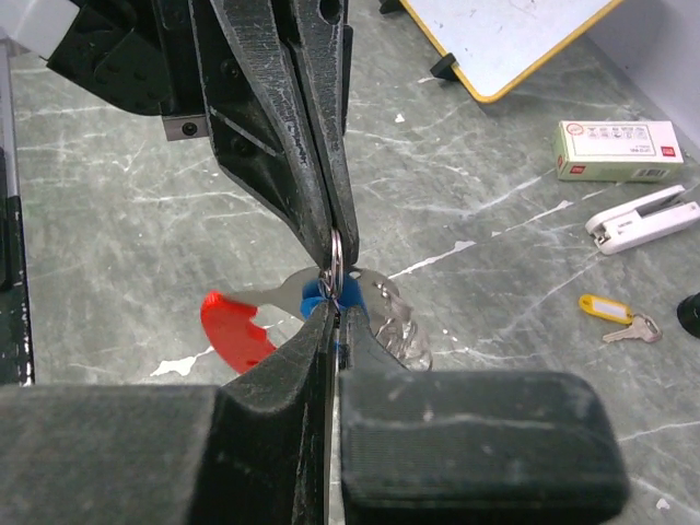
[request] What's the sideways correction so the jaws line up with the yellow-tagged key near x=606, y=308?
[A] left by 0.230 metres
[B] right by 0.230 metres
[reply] [B]
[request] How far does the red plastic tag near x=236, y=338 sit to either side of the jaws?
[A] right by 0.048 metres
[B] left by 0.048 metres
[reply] [B]
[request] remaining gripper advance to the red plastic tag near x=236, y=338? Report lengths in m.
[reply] 0.008 metres
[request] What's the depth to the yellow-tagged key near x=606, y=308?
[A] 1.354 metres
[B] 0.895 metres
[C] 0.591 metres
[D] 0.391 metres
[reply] [D]
